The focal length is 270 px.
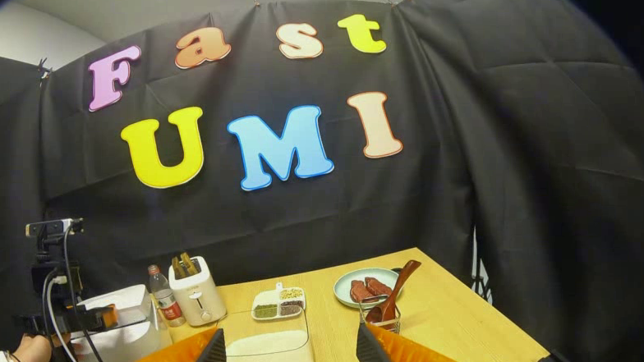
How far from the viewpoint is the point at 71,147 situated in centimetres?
66.2

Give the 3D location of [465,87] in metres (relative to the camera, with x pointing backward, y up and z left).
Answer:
(-0.887, 0.451, -0.583)

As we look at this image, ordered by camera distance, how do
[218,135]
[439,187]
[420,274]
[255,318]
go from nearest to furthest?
1. [255,318]
2. [420,274]
3. [218,135]
4. [439,187]

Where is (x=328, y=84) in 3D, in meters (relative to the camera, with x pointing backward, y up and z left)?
(-0.945, 0.417, -0.033)

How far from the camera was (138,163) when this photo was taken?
764mm

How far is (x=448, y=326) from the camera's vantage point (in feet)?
1.518

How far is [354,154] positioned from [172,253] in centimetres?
78.9

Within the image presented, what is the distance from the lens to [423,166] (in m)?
1.003

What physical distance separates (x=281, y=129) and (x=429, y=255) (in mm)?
807

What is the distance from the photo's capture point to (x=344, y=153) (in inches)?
37.82

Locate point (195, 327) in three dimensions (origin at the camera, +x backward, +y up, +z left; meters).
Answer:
(-0.569, -0.462, 0.350)

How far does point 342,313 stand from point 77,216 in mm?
1037

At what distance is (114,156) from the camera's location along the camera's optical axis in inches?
28.92

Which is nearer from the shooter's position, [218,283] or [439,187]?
[218,283]

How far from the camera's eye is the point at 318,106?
937mm

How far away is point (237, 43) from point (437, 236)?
116.4 cm

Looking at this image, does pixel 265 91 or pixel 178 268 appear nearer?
pixel 178 268

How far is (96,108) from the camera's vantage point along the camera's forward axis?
2.294 ft

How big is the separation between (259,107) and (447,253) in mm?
963

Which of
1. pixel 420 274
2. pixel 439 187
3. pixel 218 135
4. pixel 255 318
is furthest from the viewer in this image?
pixel 439 187

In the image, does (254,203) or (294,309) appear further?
(254,203)

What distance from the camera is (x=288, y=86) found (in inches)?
35.87

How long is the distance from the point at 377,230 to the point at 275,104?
651mm
